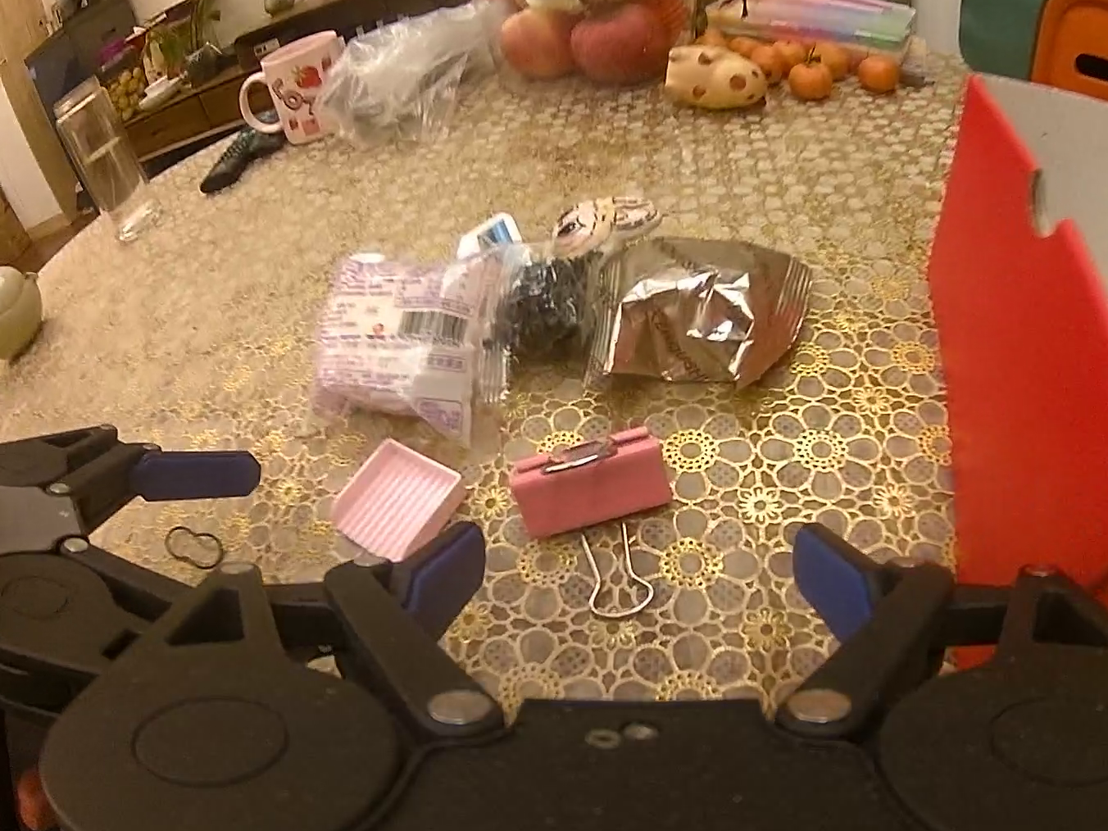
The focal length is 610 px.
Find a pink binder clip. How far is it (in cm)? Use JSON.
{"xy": [591, 493], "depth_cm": 20.2}
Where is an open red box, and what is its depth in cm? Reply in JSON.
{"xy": [1042, 354], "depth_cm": 13.9}
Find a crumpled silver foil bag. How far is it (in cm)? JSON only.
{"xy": [697, 321], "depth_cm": 23.1}
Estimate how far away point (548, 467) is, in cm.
19.9
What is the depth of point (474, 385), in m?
0.235
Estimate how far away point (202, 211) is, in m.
0.459
